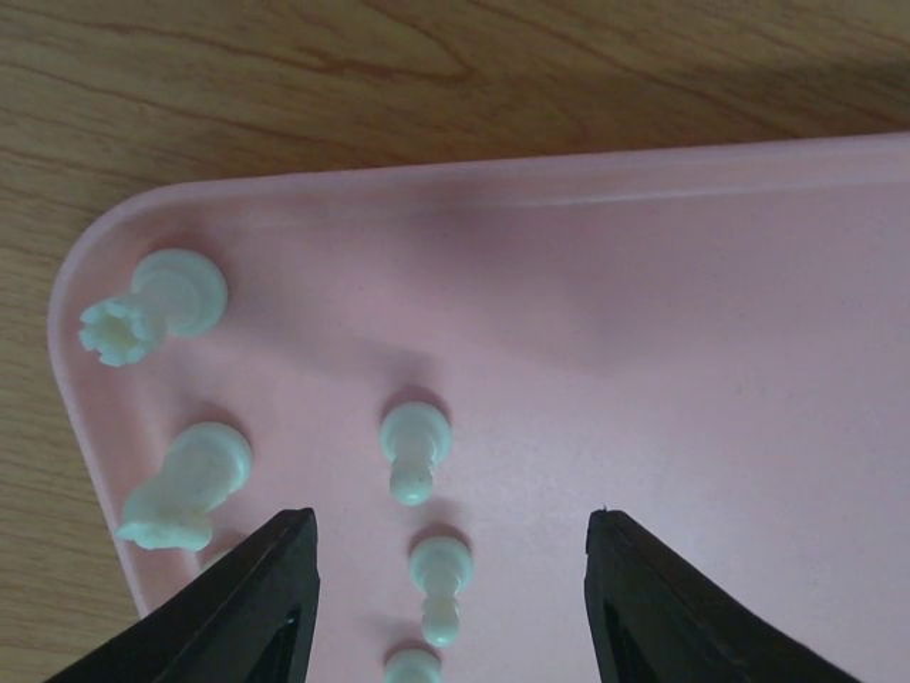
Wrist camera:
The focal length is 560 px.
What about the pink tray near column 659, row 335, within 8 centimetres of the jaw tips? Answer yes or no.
Yes

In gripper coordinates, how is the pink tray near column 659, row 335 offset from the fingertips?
Right by 4.3 centimetres, up by 2.4 centimetres, forward by 3.6 centimetres

